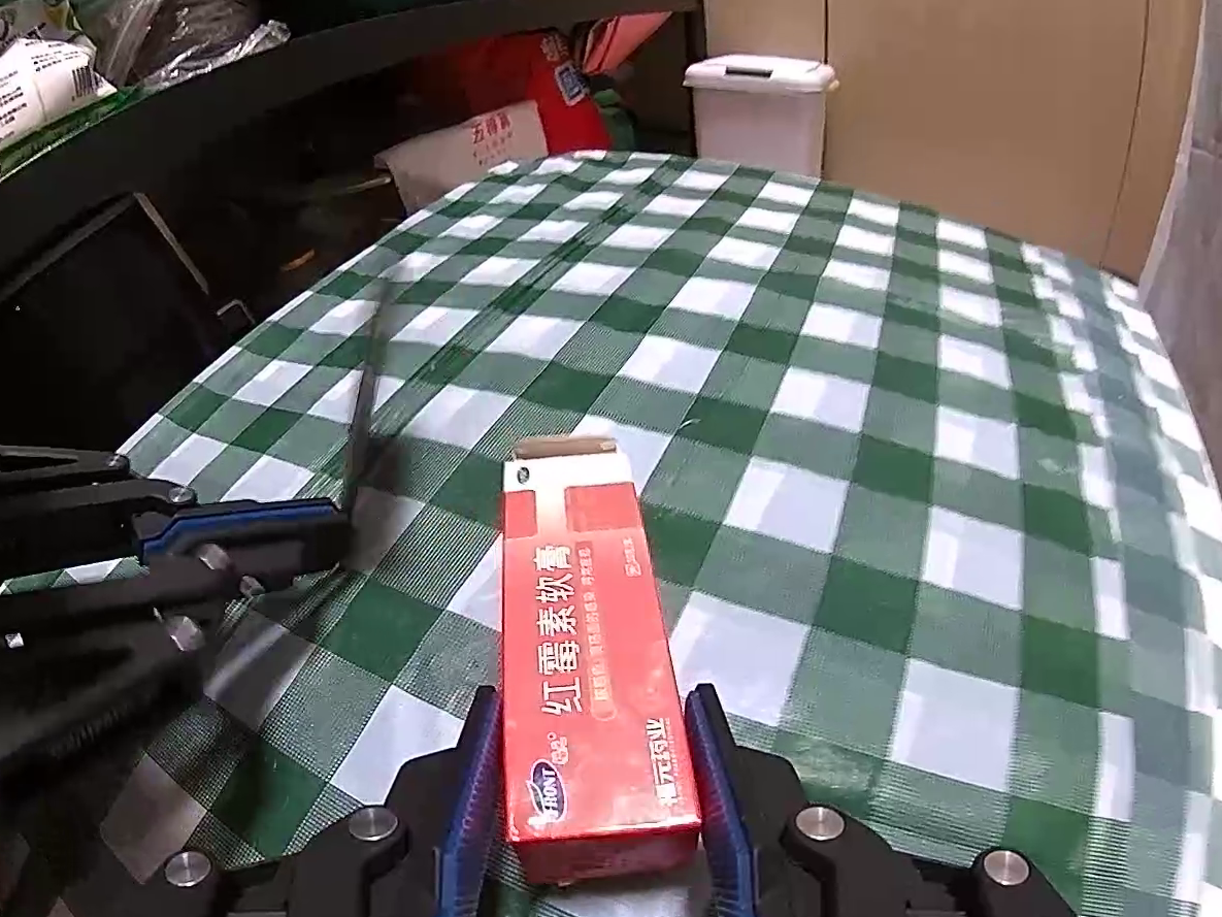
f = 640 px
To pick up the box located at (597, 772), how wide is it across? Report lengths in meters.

In reality, the box located at (597, 772) is 0.033 m wide.

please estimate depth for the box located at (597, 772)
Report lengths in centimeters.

Looking through the camera, the box located at (597, 772) is about 10.7 cm away.

